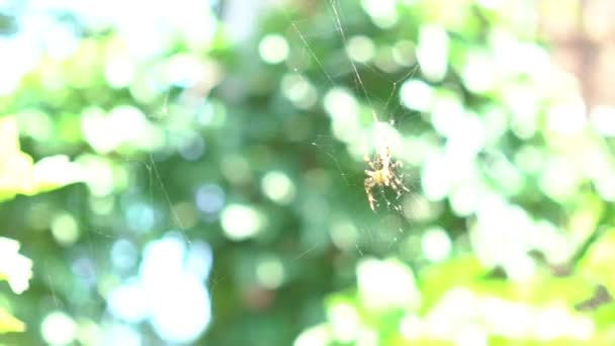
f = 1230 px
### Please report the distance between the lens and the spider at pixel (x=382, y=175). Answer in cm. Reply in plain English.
The depth of the spider at pixel (x=382, y=175) is 52.8 cm.

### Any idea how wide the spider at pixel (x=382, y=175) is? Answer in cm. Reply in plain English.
A grasp on the spider at pixel (x=382, y=175) requires a jaw opening of about 1.6 cm.

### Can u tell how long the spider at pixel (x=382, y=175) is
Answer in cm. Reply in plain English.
The true length of the spider at pixel (x=382, y=175), not its pixel size, is 2.8 cm.

